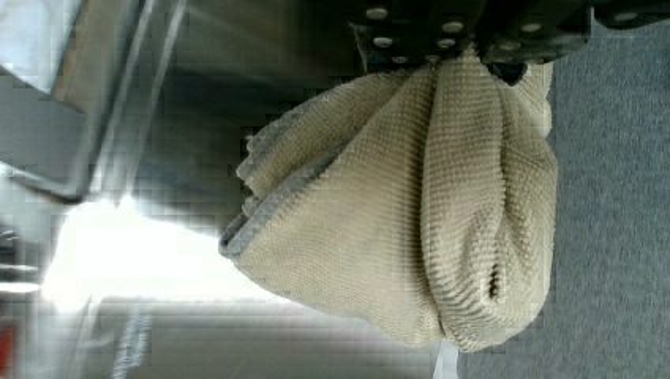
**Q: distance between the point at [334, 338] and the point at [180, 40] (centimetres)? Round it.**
About 14 cm

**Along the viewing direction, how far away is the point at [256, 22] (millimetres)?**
About 198 mm

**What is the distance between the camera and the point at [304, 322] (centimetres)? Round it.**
About 22 cm

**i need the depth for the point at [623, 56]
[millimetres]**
About 409 mm

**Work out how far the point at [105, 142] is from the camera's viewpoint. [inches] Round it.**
About 7 in

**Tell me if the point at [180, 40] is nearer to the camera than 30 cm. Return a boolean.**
True

